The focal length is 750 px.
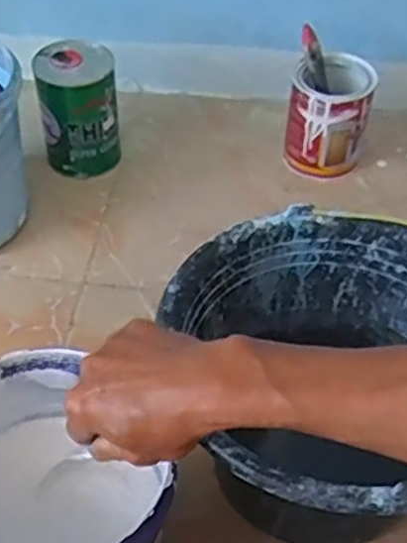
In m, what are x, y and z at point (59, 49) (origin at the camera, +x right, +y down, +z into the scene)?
(-0.179, -0.273, 0.962)

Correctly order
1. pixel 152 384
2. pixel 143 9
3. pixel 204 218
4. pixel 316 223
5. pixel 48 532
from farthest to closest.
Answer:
pixel 143 9, pixel 204 218, pixel 316 223, pixel 48 532, pixel 152 384

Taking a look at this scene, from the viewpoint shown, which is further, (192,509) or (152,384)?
(192,509)

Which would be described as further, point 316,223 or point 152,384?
point 316,223

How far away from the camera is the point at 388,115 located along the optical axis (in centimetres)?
107.4

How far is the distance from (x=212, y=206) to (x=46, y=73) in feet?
0.848

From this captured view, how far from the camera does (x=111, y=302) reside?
33.63 inches

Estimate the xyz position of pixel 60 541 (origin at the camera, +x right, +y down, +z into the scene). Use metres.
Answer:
(-0.123, 0.232, 0.618)

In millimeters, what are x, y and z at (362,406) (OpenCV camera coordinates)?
(82, 70, 381)

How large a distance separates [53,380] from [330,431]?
0.274 m

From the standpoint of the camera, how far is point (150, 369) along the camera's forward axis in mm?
436

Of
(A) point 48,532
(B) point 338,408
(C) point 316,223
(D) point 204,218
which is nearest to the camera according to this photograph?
(B) point 338,408

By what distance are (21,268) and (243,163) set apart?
0.332m

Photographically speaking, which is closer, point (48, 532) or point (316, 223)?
point (48, 532)

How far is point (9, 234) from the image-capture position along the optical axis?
35.67 inches

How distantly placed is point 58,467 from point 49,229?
1.246 feet

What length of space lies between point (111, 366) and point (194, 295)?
204 millimetres

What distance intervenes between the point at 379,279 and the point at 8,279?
430mm

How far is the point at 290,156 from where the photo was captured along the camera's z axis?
1.015 metres

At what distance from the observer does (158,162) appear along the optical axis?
102.5 cm

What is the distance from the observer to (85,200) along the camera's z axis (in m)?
0.963

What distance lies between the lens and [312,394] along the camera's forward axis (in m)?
0.386

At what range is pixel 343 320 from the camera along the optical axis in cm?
74.8
